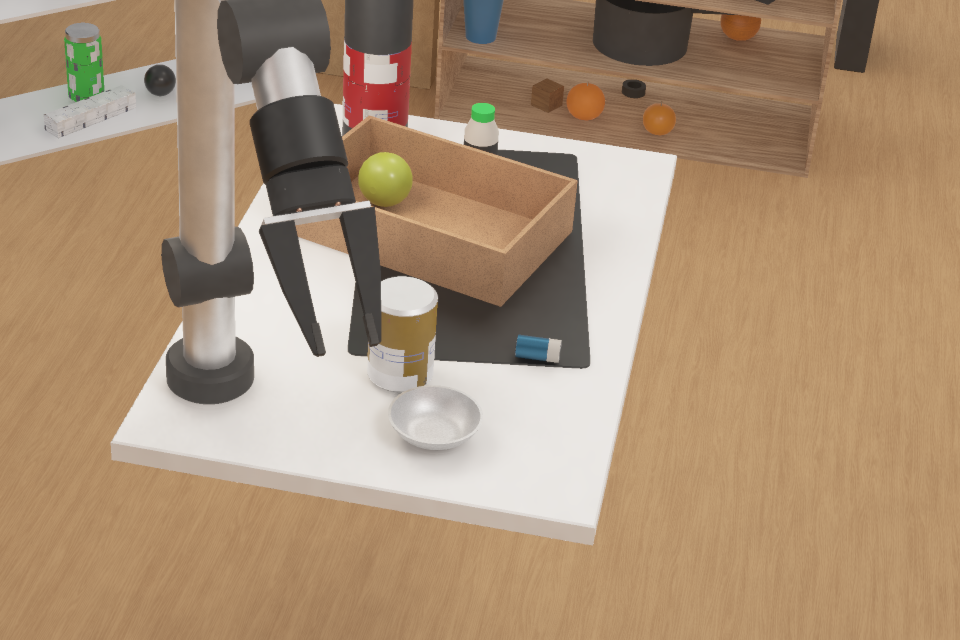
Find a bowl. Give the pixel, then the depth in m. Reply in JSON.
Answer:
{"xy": [435, 417], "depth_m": 1.991}

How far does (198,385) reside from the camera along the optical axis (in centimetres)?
197.2

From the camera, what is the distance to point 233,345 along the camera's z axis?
1991mm

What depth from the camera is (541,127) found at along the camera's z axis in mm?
3778

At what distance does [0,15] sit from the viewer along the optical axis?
133.52 inches

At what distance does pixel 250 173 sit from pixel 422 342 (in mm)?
1652

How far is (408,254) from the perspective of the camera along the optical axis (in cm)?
220.3

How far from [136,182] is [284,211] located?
80.22 inches

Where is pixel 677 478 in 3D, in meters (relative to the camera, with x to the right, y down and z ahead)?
(0.311, 0.249, 2.884)

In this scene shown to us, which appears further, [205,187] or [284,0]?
[205,187]

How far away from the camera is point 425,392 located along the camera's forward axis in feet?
6.551

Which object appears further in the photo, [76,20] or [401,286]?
[76,20]

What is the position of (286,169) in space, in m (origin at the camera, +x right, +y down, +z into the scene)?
(-0.163, -0.127, 1.544)

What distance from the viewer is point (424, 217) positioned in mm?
2324

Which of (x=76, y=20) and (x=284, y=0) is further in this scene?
(x=76, y=20)

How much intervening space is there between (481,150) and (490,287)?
0.239 metres

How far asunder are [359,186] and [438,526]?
0.651 metres

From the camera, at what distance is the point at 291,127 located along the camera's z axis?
1.544 meters
